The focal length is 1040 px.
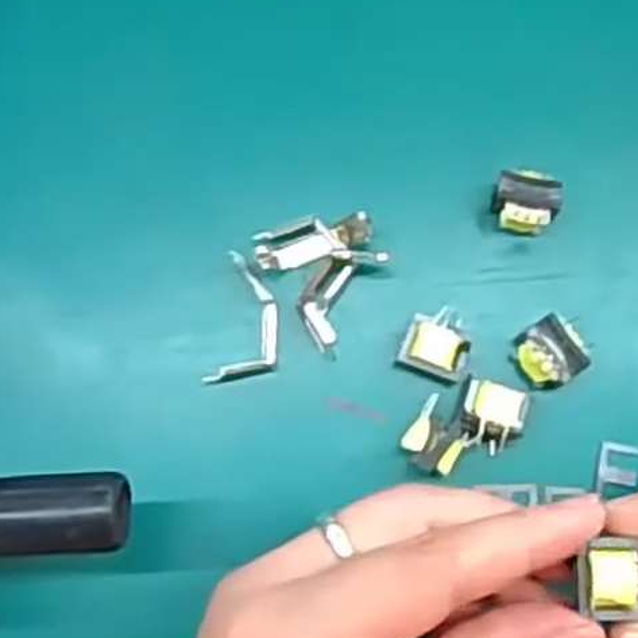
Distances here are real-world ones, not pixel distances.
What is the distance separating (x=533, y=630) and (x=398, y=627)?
3.6 centimetres

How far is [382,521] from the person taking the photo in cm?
25.6

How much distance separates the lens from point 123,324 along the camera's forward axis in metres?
0.320

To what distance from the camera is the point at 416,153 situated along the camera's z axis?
328 millimetres

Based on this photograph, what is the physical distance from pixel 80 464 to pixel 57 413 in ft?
0.054

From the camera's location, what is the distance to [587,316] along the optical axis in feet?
1.032

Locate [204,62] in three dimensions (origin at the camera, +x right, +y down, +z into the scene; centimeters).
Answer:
(-3.7, -8.3, 33.6)

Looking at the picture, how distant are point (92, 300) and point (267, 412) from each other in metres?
0.064

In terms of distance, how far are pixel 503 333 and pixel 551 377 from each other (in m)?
0.022

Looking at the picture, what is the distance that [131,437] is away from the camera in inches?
12.24

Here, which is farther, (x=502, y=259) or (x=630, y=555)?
(x=502, y=259)

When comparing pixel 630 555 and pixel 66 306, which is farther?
pixel 66 306

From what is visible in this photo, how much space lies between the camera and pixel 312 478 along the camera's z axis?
12.09 inches

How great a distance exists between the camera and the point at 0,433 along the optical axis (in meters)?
0.311

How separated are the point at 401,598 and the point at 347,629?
14mm

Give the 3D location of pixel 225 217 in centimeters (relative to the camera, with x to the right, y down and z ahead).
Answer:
(-2.9, -3.2, 32.9)

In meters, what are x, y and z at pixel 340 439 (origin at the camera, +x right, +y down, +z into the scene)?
(0.007, 0.035, 0.309)

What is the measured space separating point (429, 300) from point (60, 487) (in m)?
0.127

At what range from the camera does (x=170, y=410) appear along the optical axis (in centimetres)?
31.3

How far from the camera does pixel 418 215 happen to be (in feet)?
1.067

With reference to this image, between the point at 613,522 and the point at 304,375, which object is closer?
the point at 613,522
